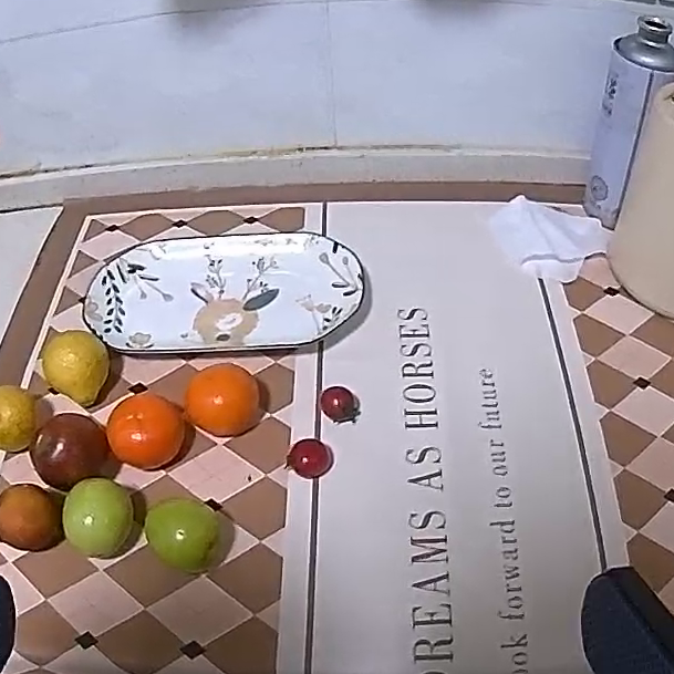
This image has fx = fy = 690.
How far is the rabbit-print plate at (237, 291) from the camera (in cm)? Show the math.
True size ≈ 27.7 cm
Edges: (86, 298), (364, 288)
Size in pixels = √((364 − 86)² + (298 − 288)²) = 278 px
Depth = focal length × true size ÷ size in pixels = 690 × 27.7 ÷ 278 = 68.8 cm
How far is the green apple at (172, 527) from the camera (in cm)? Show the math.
True size ≈ 5.5 cm
Edges: (147, 515), (214, 548)
Size in pixels = √((214 − 147)² + (548 − 515)²) = 75 px
Depth = focal length × true size ÷ size in pixels = 690 × 5.5 ÷ 75 = 50.6 cm
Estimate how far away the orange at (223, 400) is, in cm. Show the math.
True size ≈ 6.2 cm
Edges: (185, 400), (260, 400)
Size in pixels = 260 − 185 = 75 px
Depth = focal length × true size ÷ size in pixels = 690 × 6.2 ÷ 75 = 57.0 cm
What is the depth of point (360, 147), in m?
0.756
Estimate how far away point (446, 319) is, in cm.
63.8
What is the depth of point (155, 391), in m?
0.611
